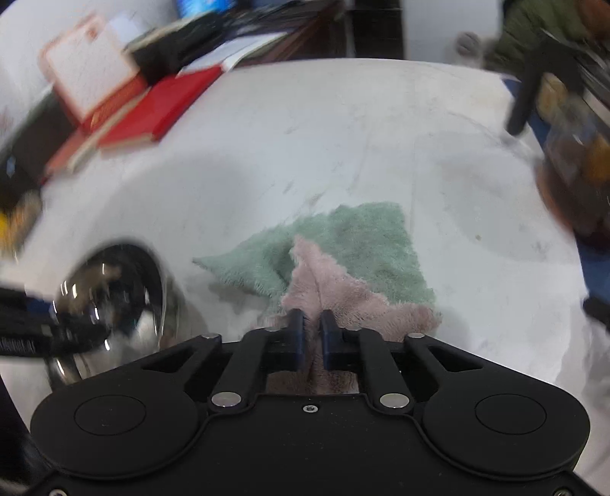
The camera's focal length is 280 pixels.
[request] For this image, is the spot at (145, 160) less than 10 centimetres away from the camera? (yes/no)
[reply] No.
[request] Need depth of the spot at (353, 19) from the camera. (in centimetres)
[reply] I'd say 118 centimetres.
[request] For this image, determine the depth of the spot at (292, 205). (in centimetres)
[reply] Depth: 23 centimetres.
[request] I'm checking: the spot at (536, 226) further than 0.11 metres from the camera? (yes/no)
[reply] Yes.
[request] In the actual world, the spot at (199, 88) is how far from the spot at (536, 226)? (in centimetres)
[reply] About 54 centimetres.
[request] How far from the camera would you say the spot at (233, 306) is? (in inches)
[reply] It's roughly 8 inches from the lens.
